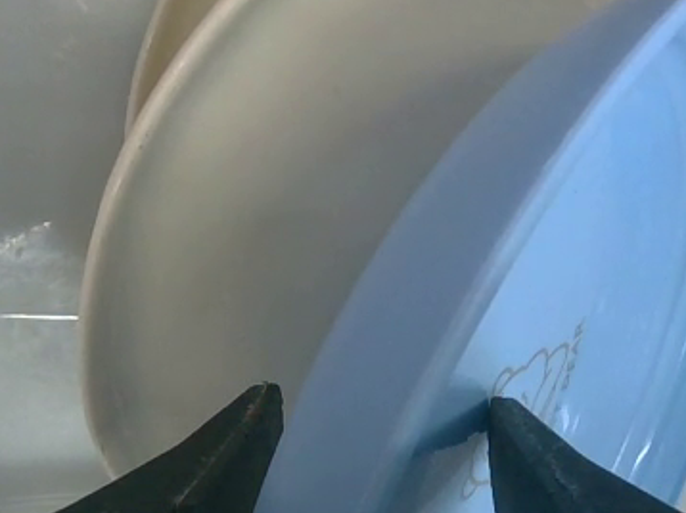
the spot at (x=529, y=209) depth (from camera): 8.7 centimeters
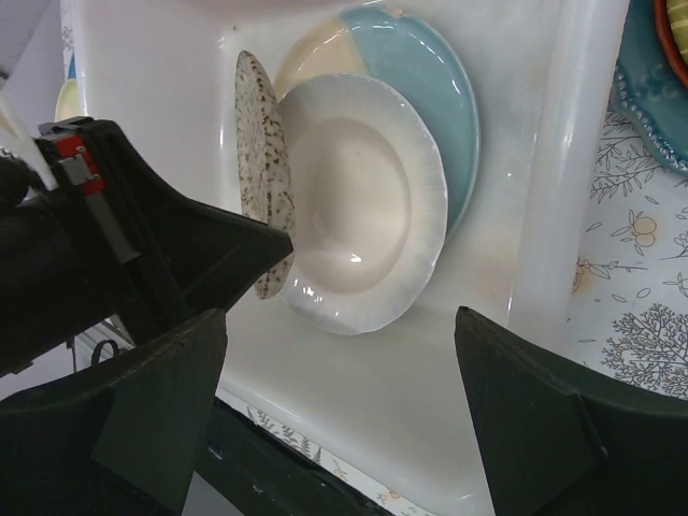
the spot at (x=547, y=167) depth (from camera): 14.0 centimeters
